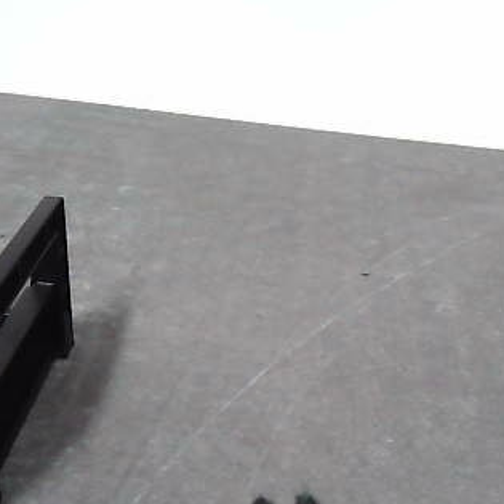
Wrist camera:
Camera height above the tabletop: 209 mm
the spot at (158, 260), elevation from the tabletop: 0 mm
